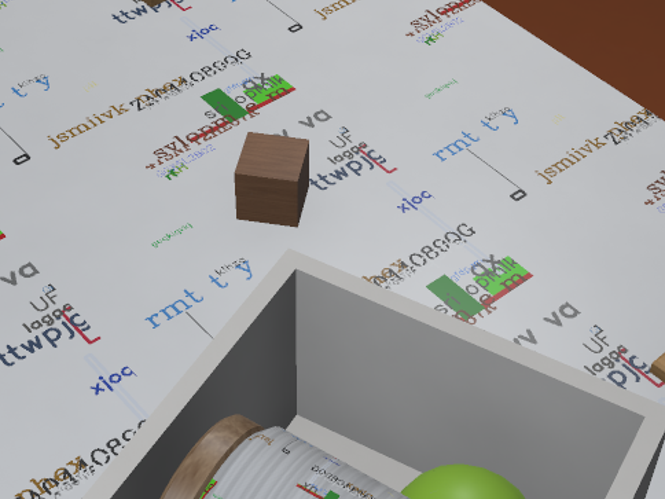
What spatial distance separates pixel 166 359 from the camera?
75.3cm

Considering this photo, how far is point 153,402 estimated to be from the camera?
73.1cm

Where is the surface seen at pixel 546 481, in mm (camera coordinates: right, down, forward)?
(106, 115, 647)

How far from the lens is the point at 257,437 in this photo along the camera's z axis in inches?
21.49

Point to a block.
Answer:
[272, 179]

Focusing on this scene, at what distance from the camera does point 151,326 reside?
30.30 inches

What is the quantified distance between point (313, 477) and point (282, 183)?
0.302 m

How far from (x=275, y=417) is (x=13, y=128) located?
0.319m

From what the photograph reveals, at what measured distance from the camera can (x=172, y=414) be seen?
57.7cm

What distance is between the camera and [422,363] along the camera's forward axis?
63.6 cm

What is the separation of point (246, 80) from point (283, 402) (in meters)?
0.310

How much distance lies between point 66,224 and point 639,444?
409mm

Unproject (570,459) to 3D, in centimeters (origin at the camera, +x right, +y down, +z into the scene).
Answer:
(11.4, 10.1, 62.6)

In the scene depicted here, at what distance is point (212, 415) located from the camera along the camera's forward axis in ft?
2.011

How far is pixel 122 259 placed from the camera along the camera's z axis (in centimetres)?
80.7
